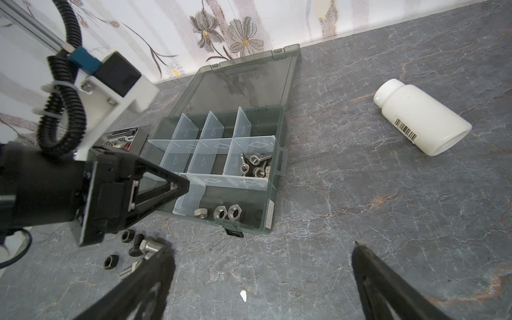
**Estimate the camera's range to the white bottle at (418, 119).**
Around 224 mm

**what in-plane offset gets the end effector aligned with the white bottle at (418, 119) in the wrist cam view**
194 mm right; 25 mm up

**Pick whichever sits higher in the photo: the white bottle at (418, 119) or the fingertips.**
The white bottle at (418, 119)

